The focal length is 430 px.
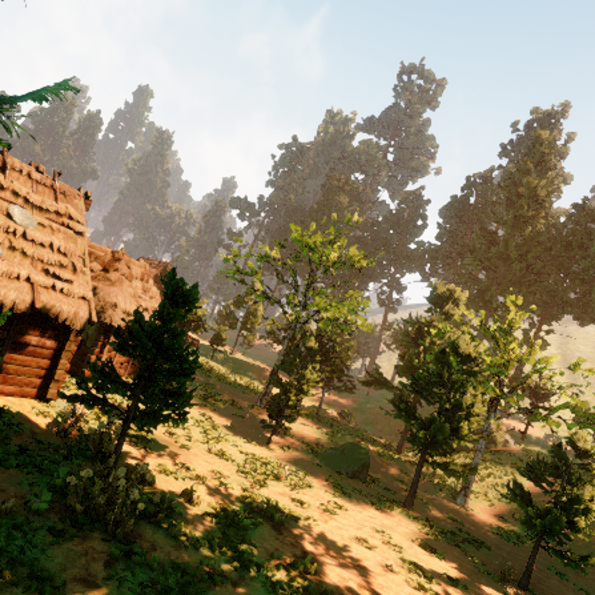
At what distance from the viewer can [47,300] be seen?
1369 centimetres

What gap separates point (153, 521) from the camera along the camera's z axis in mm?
10232

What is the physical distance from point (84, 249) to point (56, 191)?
2.62 meters

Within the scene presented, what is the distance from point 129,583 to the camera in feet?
25.6

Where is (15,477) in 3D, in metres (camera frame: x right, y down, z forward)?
(-7.00, 4.46, 9.83)

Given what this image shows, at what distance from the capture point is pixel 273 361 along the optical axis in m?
63.0

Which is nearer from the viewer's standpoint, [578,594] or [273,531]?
[273,531]

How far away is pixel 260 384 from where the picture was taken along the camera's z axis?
3984 centimetres

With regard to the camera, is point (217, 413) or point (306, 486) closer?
point (306, 486)

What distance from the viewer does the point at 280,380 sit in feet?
84.6

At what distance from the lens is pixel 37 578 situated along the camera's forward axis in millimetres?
6917

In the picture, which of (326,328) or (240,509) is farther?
(326,328)

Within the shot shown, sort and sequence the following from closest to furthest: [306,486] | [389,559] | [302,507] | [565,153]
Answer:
[389,559] < [302,507] < [306,486] < [565,153]

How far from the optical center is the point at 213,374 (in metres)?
33.8

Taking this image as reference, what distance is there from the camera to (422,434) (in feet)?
61.7

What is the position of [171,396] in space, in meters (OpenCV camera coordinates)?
(-3.49, 2.71, 11.28)

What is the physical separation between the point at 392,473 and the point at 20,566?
22242 mm

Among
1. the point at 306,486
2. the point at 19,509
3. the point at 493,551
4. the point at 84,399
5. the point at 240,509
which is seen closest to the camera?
the point at 19,509

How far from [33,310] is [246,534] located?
9614 mm

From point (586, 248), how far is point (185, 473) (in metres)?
46.8

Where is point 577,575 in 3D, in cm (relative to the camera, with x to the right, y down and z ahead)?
(1276, 1289, 2035)

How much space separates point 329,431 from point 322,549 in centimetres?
1549

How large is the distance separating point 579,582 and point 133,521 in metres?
20.7
